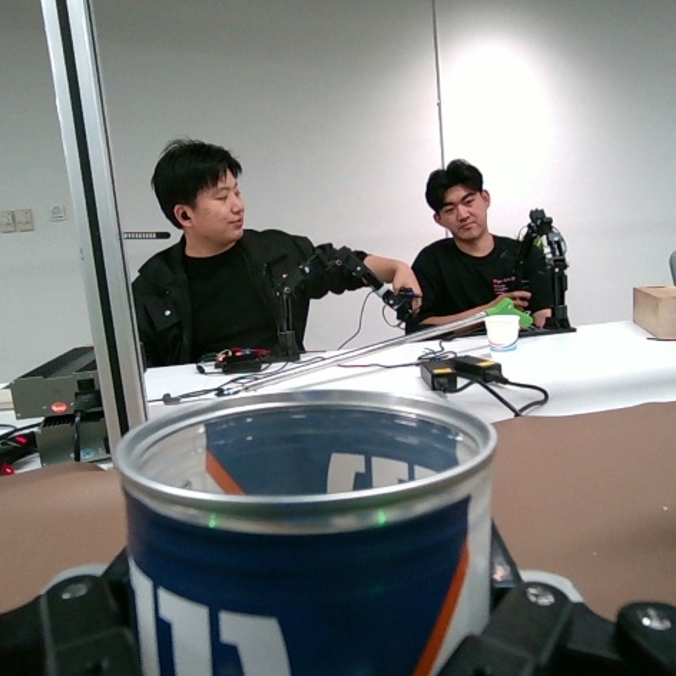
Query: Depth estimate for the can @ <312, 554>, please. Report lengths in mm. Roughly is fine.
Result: Around 93 mm
